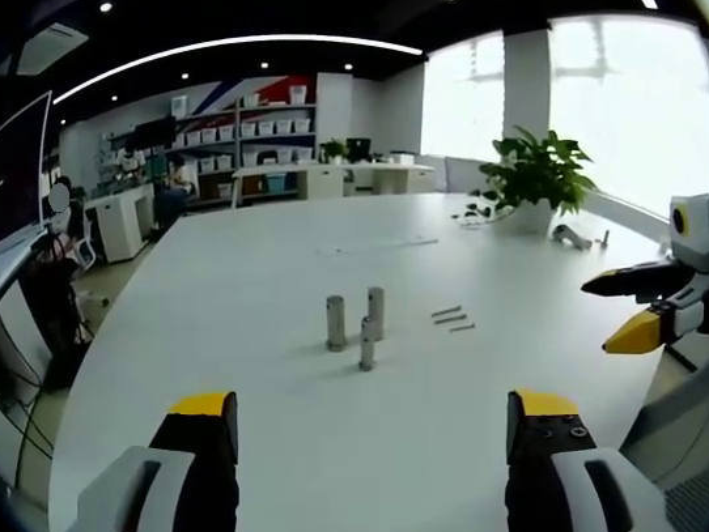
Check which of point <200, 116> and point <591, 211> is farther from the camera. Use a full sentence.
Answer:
Seen from the camera, of point <200, 116> and point <591, 211> the further one is point <200, 116>.
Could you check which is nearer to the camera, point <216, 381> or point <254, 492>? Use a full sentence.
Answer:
Of the two, point <216, 381> and point <254, 492>, the one nearest the camera is point <254, 492>.
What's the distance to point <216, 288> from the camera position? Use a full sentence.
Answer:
The estimated depth of point <216, 288> from the camera is 0.446 meters.
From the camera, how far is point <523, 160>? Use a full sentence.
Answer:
Point <523, 160> sits 0.759 meters from the camera.
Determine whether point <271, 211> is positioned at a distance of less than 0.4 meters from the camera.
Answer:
Nope
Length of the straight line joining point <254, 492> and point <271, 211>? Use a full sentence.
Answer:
As the crow flies, point <254, 492> to point <271, 211> is 0.929 meters.
